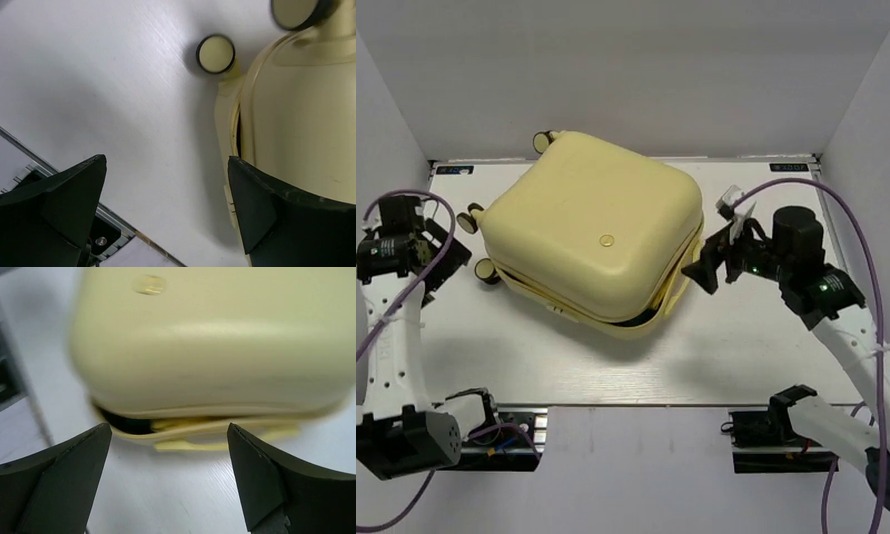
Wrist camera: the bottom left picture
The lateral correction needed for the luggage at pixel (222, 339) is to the right.
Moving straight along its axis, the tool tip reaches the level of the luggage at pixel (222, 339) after 0.101 m.
